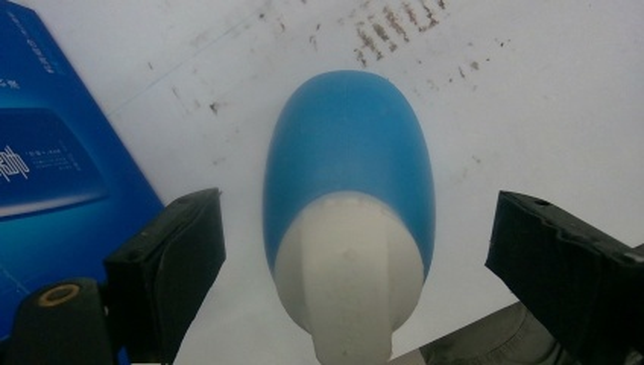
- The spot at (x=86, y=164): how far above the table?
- It's 51 millimeters up.
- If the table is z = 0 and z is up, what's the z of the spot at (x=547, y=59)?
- It's 0 millimeters up.
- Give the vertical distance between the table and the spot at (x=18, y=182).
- It's 98 millimeters up.
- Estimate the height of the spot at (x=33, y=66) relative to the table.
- It's 38 millimeters up.
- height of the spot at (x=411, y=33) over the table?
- Its height is 0 millimeters.
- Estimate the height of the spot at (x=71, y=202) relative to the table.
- It's 78 millimeters up.
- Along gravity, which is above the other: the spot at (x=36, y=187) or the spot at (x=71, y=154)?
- It's the spot at (x=36, y=187).
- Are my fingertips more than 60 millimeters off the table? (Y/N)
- Y.
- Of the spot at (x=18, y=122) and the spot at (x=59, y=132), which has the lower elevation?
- It's the spot at (x=59, y=132).
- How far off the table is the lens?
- The camera is at 255 millimeters.
